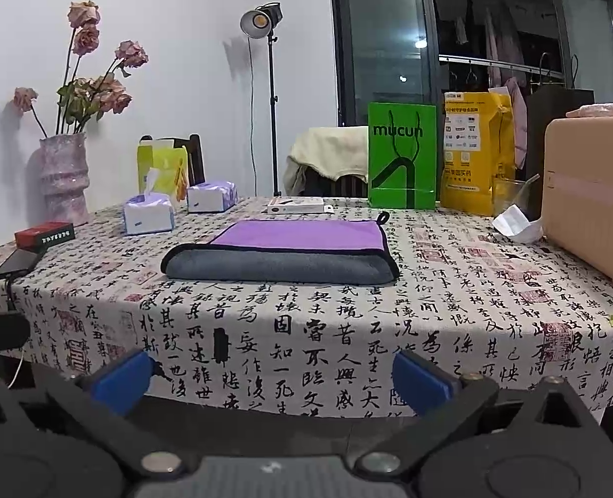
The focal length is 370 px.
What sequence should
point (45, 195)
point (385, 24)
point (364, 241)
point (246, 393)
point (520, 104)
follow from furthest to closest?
point (520, 104) → point (385, 24) → point (45, 195) → point (364, 241) → point (246, 393)

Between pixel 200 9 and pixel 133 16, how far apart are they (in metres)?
0.610

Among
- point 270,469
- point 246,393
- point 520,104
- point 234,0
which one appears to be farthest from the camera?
point 520,104

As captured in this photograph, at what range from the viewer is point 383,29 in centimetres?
215.6

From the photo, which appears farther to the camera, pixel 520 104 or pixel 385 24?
pixel 520 104

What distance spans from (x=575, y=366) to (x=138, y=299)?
1.615 ft

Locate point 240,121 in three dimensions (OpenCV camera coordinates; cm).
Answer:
(-37.5, -75.5, 208.5)

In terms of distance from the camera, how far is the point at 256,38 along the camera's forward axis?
187.1 cm

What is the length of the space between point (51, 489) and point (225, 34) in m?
2.289

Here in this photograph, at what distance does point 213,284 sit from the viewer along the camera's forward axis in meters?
0.437

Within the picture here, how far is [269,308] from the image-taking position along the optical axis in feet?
1.221

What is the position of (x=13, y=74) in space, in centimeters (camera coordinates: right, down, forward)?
(-71.4, -45.2, 63.8)

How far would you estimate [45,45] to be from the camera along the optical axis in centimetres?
72.1

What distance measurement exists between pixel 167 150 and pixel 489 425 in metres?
0.982

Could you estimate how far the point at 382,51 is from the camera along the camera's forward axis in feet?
7.251

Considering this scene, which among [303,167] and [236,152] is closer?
[303,167]

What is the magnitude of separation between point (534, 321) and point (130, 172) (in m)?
1.270

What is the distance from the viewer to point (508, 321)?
33.2cm

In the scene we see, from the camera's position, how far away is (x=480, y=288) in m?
0.414

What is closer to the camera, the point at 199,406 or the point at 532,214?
the point at 199,406

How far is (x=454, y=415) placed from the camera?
69 millimetres

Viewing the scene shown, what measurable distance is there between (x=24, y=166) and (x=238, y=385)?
81.1cm

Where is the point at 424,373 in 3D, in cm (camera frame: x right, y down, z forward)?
(3.7, 3.8, 10.7)
